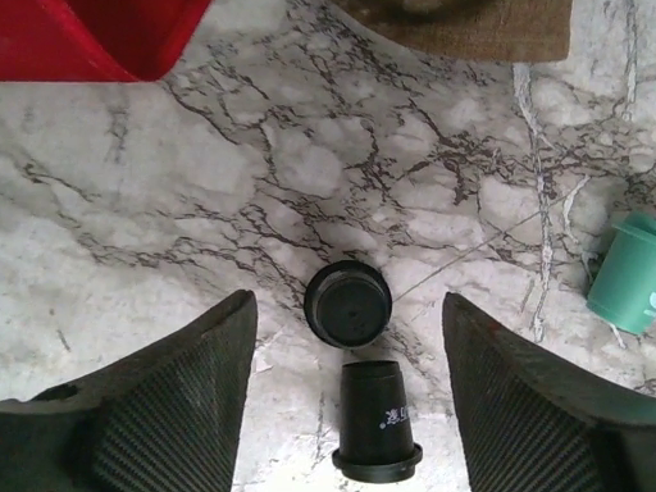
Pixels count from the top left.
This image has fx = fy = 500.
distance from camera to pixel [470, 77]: 0.209 m.
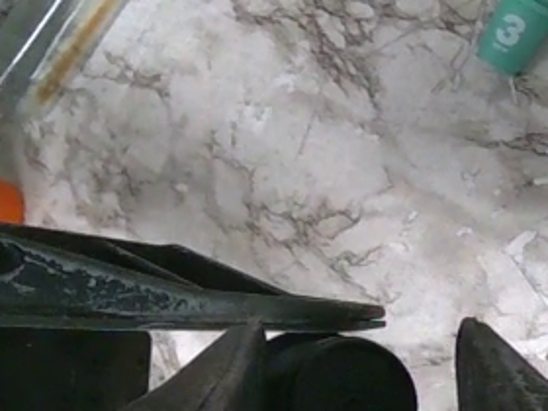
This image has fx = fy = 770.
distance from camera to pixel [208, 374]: 0.114 m.
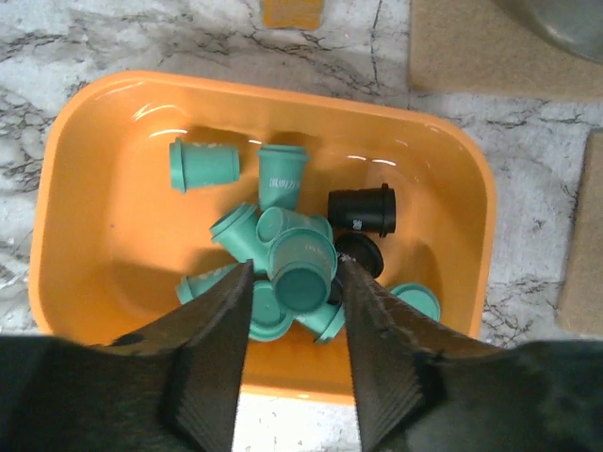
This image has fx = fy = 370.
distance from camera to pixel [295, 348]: 0.246 m.
